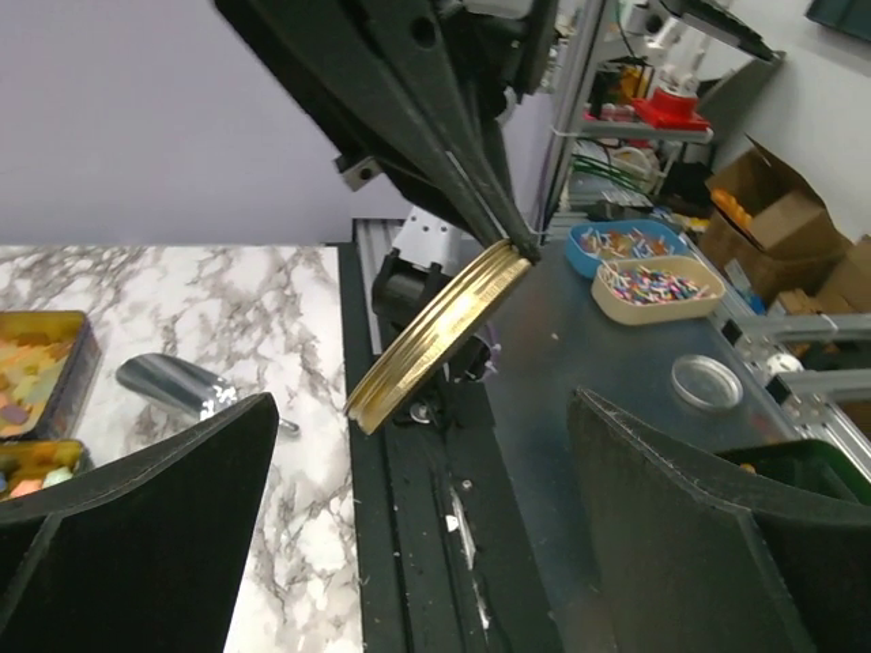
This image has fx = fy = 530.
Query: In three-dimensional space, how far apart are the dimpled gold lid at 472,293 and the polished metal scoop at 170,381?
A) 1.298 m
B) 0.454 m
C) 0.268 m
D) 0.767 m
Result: B
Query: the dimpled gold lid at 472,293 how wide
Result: 0.015 m
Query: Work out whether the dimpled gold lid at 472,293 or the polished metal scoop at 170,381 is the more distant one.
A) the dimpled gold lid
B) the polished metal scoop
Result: B
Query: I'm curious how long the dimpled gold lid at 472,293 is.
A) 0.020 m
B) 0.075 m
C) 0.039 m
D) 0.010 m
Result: B
